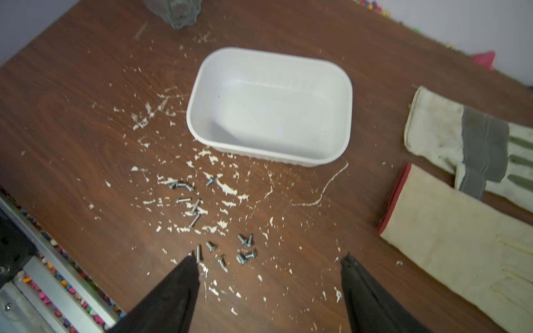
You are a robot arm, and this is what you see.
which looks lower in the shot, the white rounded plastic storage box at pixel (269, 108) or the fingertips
the fingertips
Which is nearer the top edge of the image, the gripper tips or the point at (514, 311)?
the gripper tips
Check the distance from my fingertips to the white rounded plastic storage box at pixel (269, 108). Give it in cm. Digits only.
29.6
